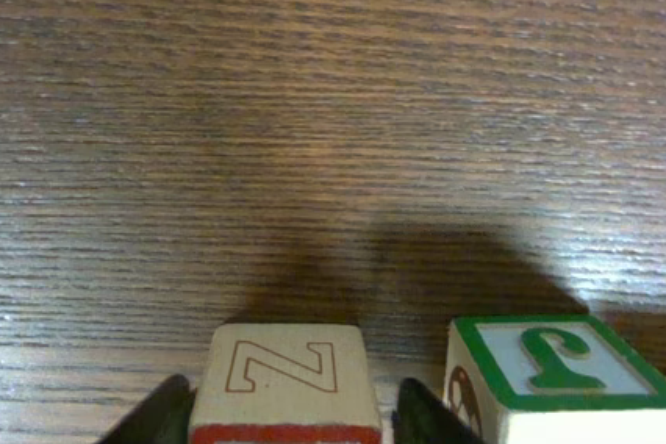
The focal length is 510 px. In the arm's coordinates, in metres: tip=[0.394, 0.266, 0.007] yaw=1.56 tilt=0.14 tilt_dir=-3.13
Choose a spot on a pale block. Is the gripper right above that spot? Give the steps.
Pale block: at (286, 424)
Spot straight below the gripper: (289, 403)
Offset right in the image ≈ 0.000 m
Offset up in the image ≈ 0.010 m, ignoring height (the point only appears below the landing spot because of the viewpoint)
Image right, in the arm's axes = (cos(yaw), sin(yaw)) = (cos(1.56), sin(1.56)) = (0.011, 1.000)
Image up, in the arm's axes = (-sin(yaw), cos(yaw)) = (-1.000, 0.011)
Move = offset right × image right + offset up × image up = 0.000 × (0.011, 1.000) + 0.010 × (-1.000, 0.011) = (-0.010, 0.000) m
New position = tip + move = (0.394, 0.266) + (-0.010, 0.000) = (0.384, 0.266) m
Length of the move = √((-0.010)² + 0.000²) = 0.010 m
Lined up (within 0.02 m)? 0.010 < 0.02, so yes
